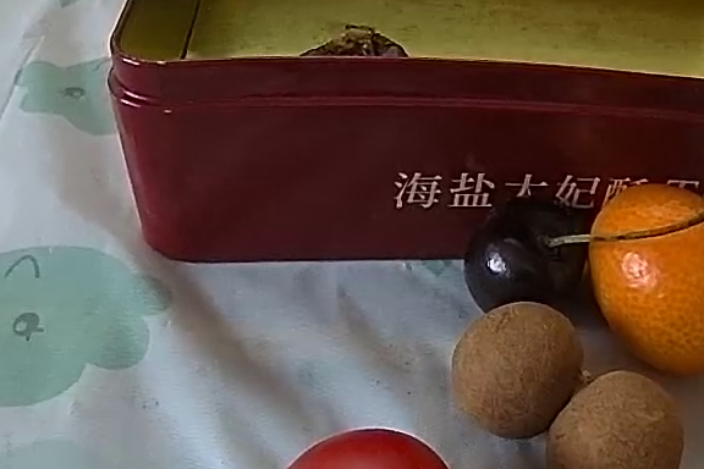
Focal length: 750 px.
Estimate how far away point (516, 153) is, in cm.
14.9
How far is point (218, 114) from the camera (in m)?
0.14
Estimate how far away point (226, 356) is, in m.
0.15
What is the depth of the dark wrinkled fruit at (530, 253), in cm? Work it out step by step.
Physical size ~ 2.4 cm
Edges: (466, 253), (586, 253)
Size in pixels = 586 - 466 = 120 px
Distance = focal length * physical size / size in pixels = 750 * 2.4 / 120 = 15.0 cm
